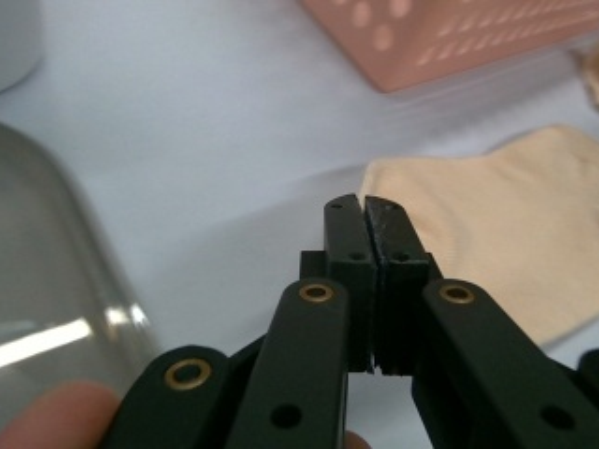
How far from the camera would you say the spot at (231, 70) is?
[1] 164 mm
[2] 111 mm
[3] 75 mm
[1]

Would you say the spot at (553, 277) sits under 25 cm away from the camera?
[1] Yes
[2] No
[1]

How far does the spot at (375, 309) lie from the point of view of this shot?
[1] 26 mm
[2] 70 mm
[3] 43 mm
[2]

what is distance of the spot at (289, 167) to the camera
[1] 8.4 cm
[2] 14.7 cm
[2]

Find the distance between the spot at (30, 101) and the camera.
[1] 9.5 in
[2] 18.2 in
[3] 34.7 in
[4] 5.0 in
[4]

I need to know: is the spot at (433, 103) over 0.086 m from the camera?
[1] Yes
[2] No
[1]

